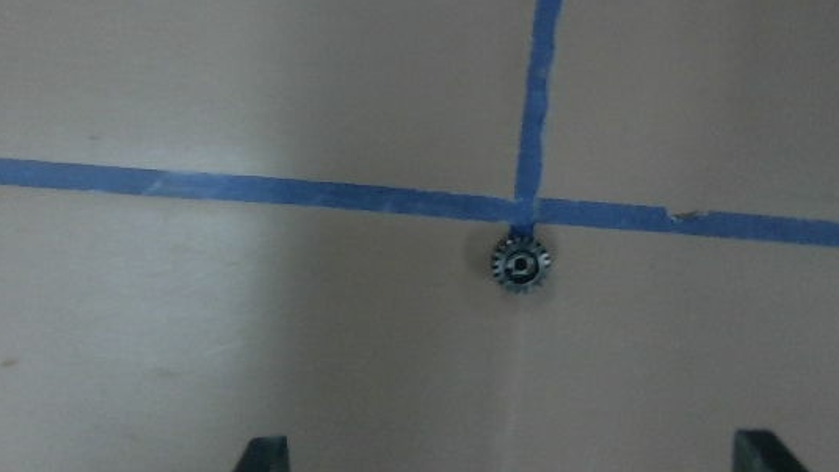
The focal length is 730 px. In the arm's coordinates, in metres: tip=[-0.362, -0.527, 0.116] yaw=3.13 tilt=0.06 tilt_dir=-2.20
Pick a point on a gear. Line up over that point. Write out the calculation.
Gear: pixel (519, 262)
Spot straight below the gripper: (472, 315)
Offset right in the image ≈ 0.018 m
Offset up in the image ≈ 0.021 m
Image right, in the arm's axes = (cos(yaw), sin(yaw)) = (cos(3.13), sin(3.13)) = (-1.000, 0.012)
Image up, in the arm's axes = (-sin(yaw), cos(yaw)) = (-0.012, -1.000)
Move = offset right * image right + offset up * image up = 0.018 * (-1.000, 0.012) + 0.021 * (-0.012, -1.000) = (-0.018, -0.021) m
Target = tip + move = (-0.362, -0.527) + (-0.018, -0.021) = (-0.380, -0.548) m
Distance to move = sqrt((-0.018)^2 + (-0.021)^2) = 0.028 m
Lined up already (within 0.02 m)? 0.028 >= 0.02, so no
